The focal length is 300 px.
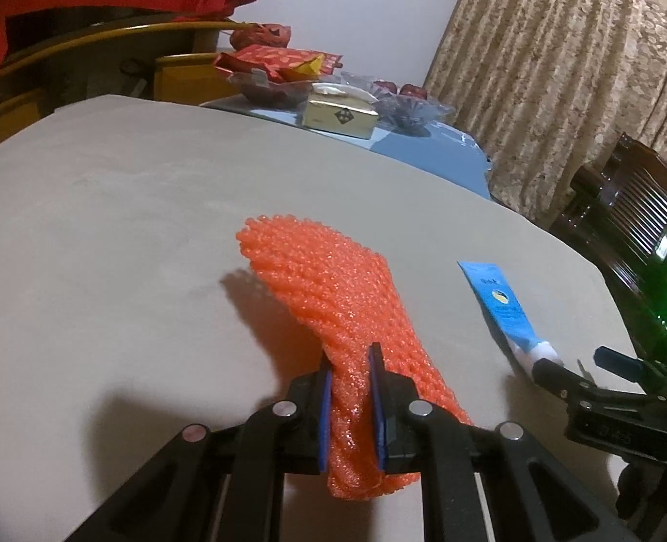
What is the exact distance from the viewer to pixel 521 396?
166 millimetres

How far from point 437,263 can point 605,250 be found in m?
1.229

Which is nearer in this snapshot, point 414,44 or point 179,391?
point 179,391

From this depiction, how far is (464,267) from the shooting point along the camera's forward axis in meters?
0.259

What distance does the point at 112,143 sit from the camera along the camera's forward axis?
304 millimetres

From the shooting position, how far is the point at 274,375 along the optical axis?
0.149m

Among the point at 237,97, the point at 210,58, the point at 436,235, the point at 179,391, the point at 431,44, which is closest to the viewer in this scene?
the point at 179,391

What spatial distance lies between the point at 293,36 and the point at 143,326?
1746mm

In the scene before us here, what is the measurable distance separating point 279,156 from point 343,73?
0.383 metres

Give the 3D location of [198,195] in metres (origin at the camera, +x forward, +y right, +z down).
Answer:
(0.250, -0.126, -0.070)

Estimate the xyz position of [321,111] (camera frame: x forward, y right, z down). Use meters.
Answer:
(0.431, -0.022, -0.257)

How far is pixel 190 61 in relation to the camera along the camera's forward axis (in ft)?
2.546

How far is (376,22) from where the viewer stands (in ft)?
4.655

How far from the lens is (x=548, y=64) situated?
123.4cm

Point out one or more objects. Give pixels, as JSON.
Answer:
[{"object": "orange foam net", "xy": [346, 303]}]

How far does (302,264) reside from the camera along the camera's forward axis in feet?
0.432

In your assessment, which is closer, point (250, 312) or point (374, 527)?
point (374, 527)

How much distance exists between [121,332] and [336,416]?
0.135 m
